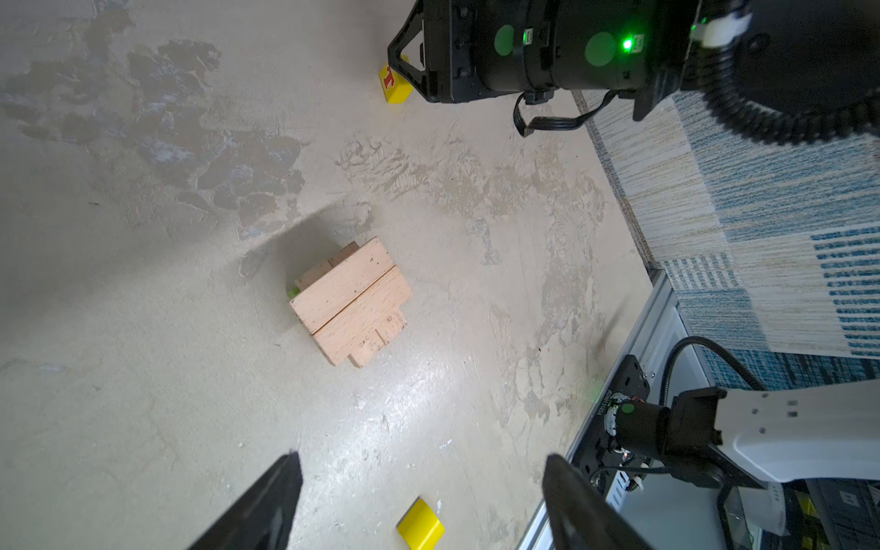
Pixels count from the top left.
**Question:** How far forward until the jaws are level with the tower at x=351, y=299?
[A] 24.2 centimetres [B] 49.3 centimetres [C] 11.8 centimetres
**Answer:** [C]

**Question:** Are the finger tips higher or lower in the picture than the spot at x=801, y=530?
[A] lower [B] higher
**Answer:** [B]

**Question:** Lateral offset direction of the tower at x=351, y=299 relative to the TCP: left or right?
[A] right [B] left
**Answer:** [B]

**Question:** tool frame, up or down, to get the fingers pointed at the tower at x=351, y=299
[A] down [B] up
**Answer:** [A]

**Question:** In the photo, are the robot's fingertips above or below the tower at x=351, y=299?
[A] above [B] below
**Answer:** [B]

